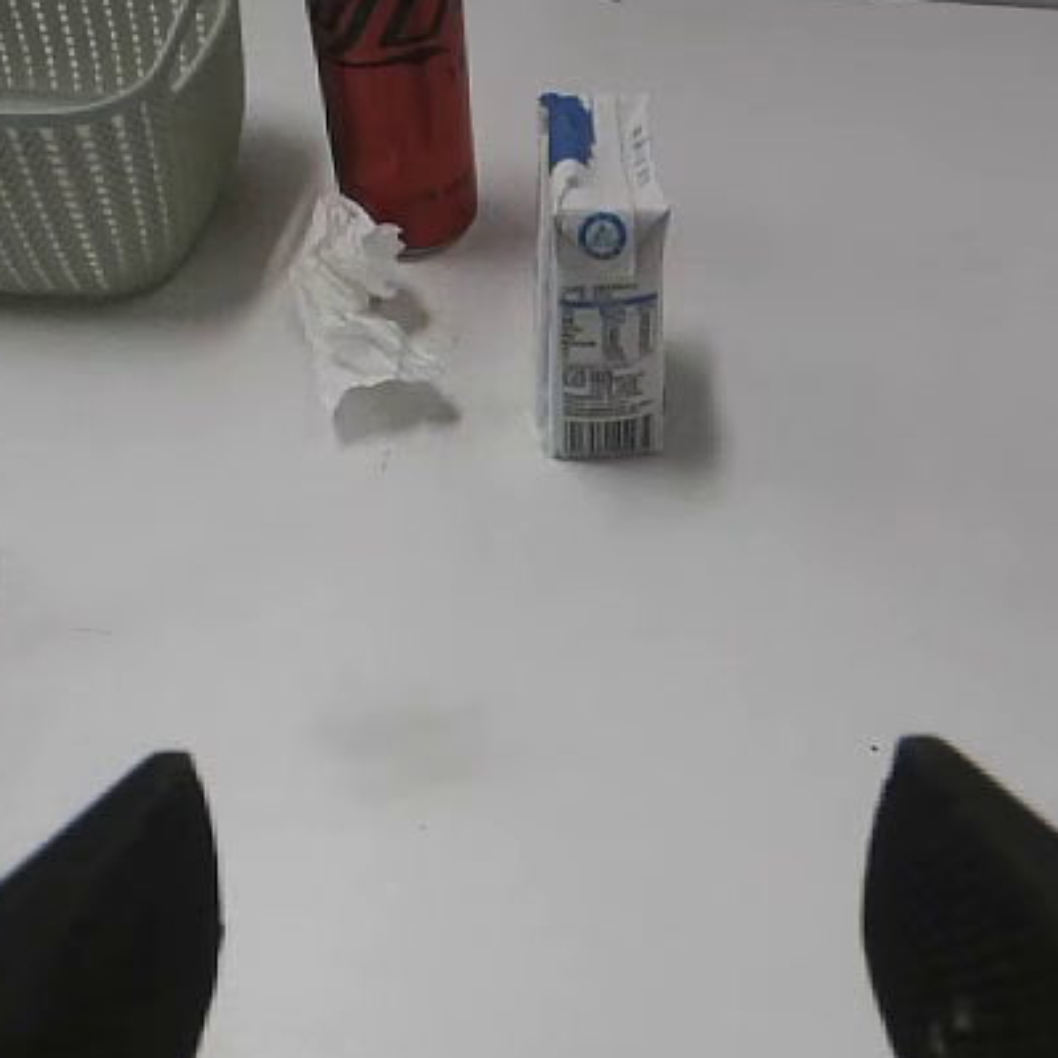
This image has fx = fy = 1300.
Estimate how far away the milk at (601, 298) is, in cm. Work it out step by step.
Real span: about 11.9 cm
Opposite edges: (598, 460), (605, 97)
Apparent span = sqrt((605 - 598)^2 + (460 - 97)^2) = 363 px
Distance from the camera = focal length * real span / apparent span = 1300 * 11.9 / 363 = 42.6 cm
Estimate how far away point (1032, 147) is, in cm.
56.7
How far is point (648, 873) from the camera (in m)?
0.36
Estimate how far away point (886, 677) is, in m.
0.40
